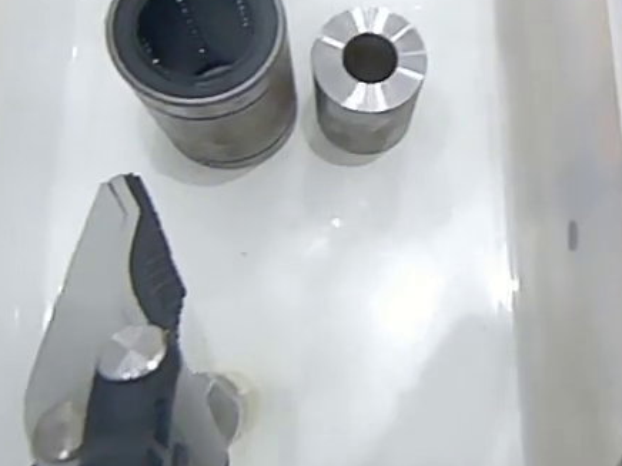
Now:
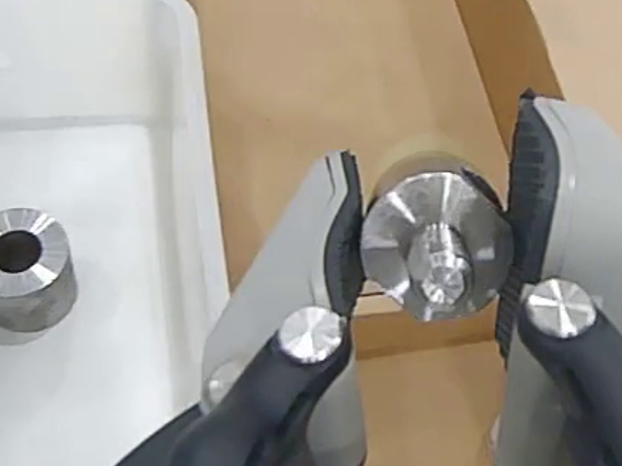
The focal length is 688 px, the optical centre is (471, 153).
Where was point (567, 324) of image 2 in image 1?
moved
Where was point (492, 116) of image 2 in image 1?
out of view
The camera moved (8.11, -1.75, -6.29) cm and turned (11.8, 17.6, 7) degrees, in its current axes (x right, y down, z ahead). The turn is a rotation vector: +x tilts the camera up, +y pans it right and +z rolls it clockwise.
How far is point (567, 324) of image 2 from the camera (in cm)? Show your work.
Match in image 1: it moved, so can't triangulate
Depth: about 8.8 cm
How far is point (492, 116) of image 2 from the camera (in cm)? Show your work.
Match in image 1: out of view, so can't triangulate
Depth: about 47.1 cm
